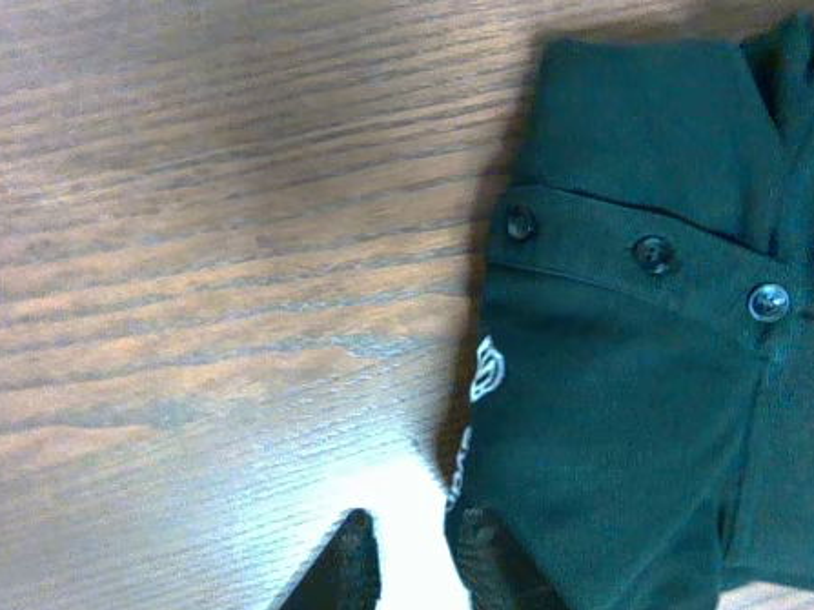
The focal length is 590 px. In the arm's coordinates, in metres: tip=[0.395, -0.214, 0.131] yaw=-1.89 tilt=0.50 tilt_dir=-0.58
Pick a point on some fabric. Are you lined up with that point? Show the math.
Fabric: at (716, 448)
Spot straight below the gripper: (371, 424)
Gap right in the image ≈ 0.109 m
Gap up in the image ≈ -0.002 m
Image right, in the arm's axes = (cos(yaw), sin(yaw)) = (cos(-1.89), sin(-1.89)) = (-0.314, -0.949)
Image up, in the arm's axes = (-sin(yaw), cos(yaw)) = (0.949, -0.314)
Move = gap right * image right + gap up * image up = 0.109 * (-0.314, -0.949) + (-0.002) * (0.949, -0.314) = (-0.036, -0.103) m
Target = tip + move = (0.395, -0.214) + (-0.036, -0.103) = (0.359, -0.317) m
Distance to move = sqrt((-0.036)^2 + (-0.103)^2) = 0.109 m
Lined up (within 0.02 m)? 0.109 >= 0.02, so no
